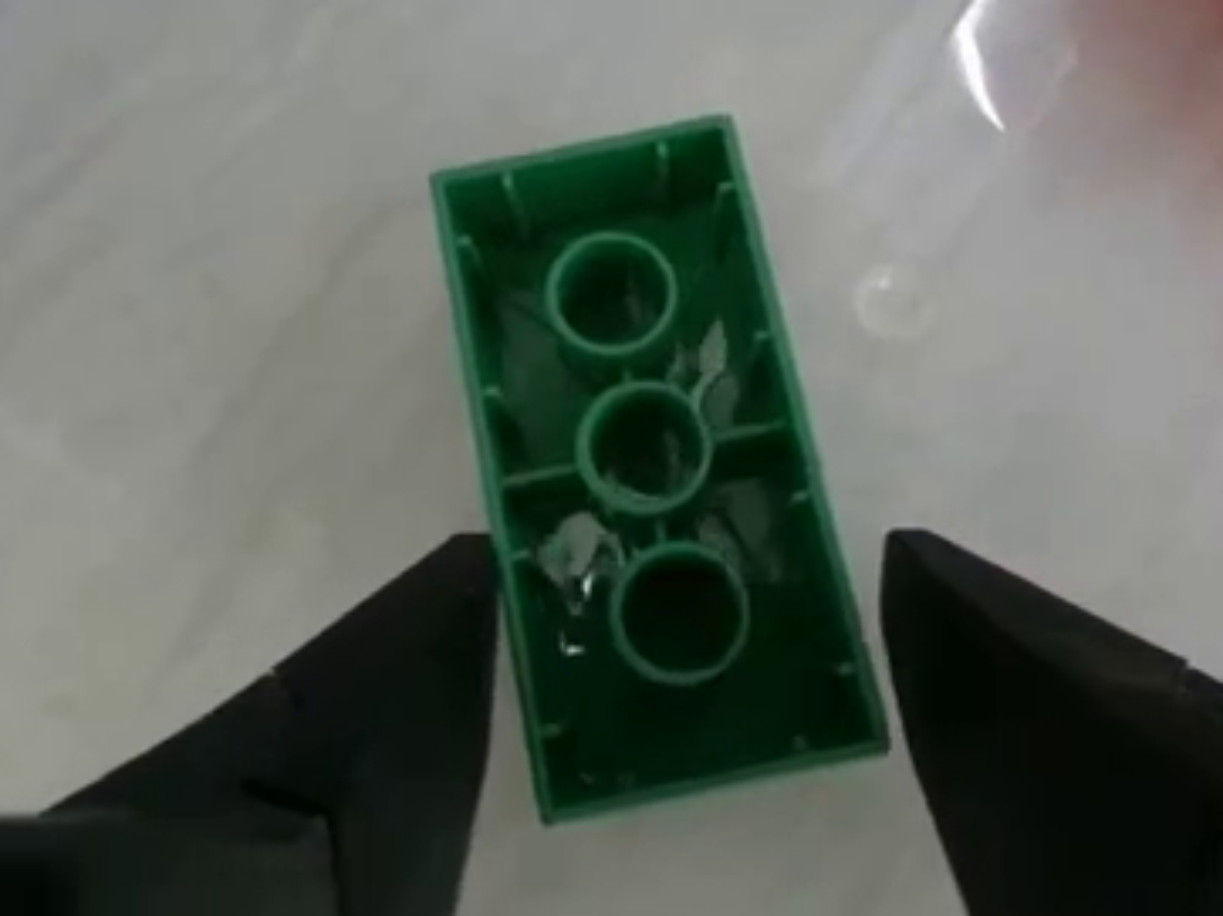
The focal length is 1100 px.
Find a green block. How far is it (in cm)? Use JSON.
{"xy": [680, 613], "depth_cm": 10.5}
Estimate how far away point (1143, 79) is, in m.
0.135
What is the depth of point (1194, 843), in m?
0.061
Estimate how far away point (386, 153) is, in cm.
13.7
